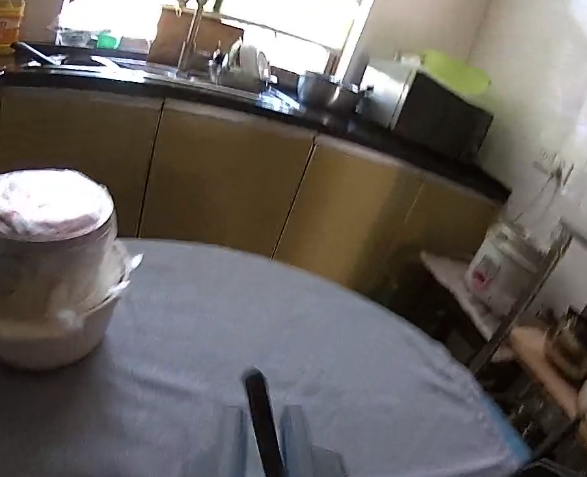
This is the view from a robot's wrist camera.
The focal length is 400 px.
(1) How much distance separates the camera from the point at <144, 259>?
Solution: 53.5 cm.
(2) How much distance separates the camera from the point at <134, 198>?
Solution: 102.1 cm.
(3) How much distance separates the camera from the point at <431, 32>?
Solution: 161.5 cm.
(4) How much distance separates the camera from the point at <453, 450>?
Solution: 41.1 cm.
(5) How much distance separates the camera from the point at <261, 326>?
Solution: 49.8 cm.
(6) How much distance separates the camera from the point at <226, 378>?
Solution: 39.9 cm.
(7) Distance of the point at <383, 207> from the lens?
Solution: 129.2 cm.
